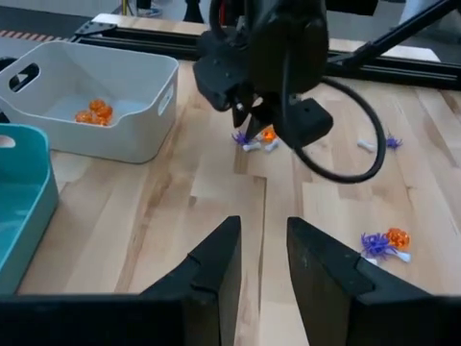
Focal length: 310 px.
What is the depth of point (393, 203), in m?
0.371
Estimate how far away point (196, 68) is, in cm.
29.9
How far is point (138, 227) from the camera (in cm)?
32.4
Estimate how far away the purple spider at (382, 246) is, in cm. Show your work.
True size ≈ 3.2 cm
Edges: (363, 246), (394, 246)
Apparent size = 394 − 363 = 31 px
Depth = focal length × true size / apparent size = 310 × 3.2 / 31 = 32.0 cm
